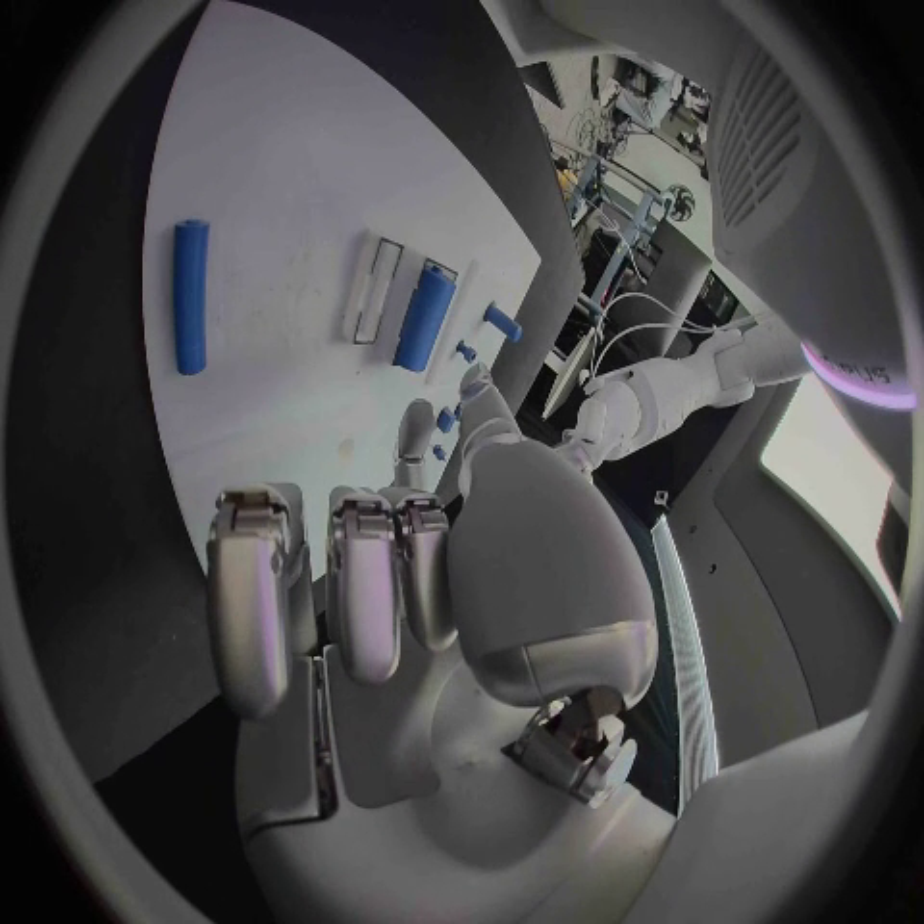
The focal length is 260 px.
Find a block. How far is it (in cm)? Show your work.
Position in the image: (426, 318)
Opposite edges: (407, 310), (441, 323)
Size in pixels = sqrt((441 - 407)**2 + (323 - 310)**2) = 36 px
True size ~ 2.5 cm
Distance from the camera = focal length * true size / size in pixels = 260 * 2.5 / 36 = 18.1 cm
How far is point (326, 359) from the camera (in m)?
0.150
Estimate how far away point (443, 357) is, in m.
0.257
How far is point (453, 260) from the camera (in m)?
0.188
